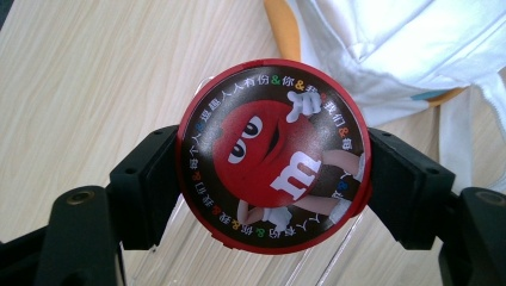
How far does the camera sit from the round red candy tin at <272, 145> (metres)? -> Roughly 0.076 metres.
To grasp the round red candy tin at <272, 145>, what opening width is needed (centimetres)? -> About 5.8 centimetres across.
